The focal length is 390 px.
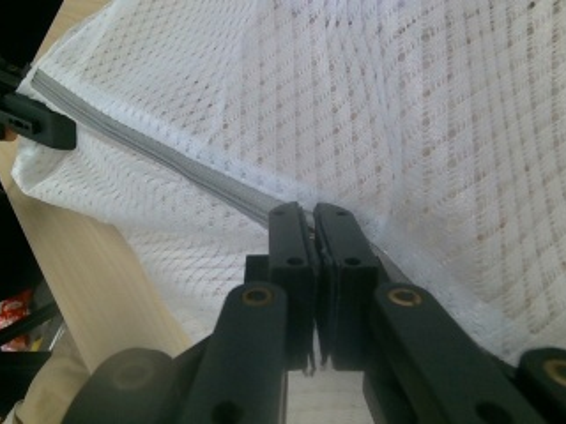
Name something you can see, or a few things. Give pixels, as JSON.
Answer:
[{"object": "grey zipper", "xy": [165, 159]}]

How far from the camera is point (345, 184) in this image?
134 millimetres

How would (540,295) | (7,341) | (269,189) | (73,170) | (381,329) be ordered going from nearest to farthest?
(381,329) < (540,295) < (269,189) < (73,170) < (7,341)

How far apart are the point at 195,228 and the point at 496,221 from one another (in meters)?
0.115

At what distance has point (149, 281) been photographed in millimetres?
224

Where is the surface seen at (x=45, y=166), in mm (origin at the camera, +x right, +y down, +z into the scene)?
(-135, -26, 214)

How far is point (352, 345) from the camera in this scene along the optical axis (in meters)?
0.077

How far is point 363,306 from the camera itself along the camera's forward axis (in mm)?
75

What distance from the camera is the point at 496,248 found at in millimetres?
118

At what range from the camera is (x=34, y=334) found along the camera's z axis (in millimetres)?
1536

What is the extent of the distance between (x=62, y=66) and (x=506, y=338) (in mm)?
220

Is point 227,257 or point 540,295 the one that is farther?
point 227,257

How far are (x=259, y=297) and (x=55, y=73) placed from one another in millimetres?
187

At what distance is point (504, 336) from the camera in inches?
3.79

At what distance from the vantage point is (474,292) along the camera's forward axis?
0.103 meters

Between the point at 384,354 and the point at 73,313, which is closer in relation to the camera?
the point at 384,354

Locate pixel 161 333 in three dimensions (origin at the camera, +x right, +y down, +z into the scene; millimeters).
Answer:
(-66, 66, 208)
